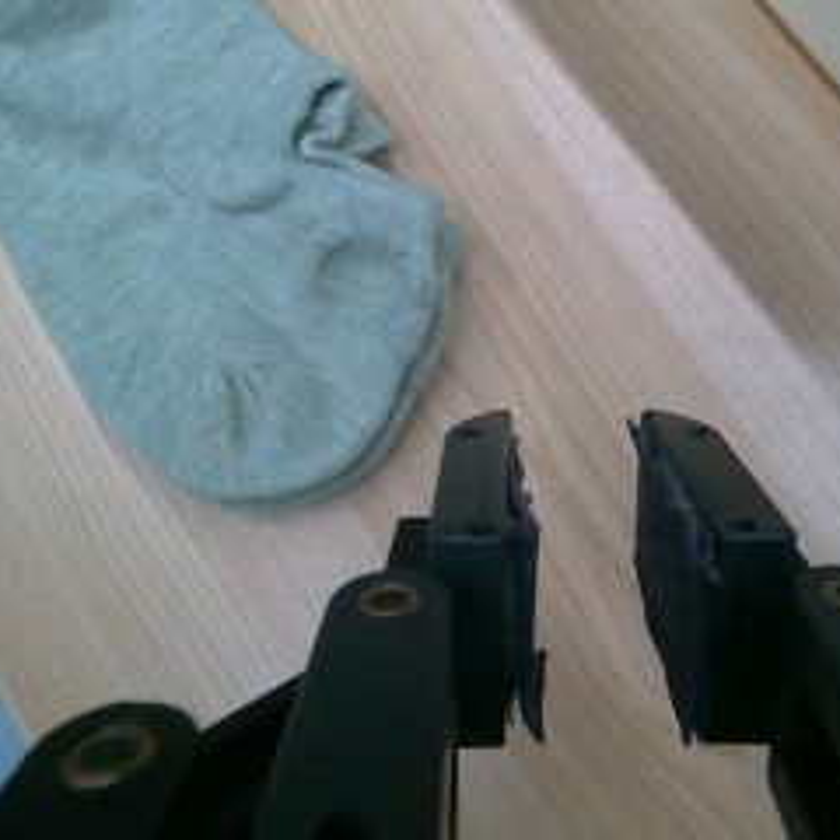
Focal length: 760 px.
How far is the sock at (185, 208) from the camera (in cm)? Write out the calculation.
Actual size ≈ 8.5 cm
Edge pixels: (29, 299), (359, 108)
Size in the image = √((359 − 29)² + (299 − 108)²) = 381 px
Depth = focal length × actual size / size in the image = 760 × 8.5 / 381 = 17.0 cm
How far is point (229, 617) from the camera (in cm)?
15.6
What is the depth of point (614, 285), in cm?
16.3
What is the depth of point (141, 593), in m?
0.158
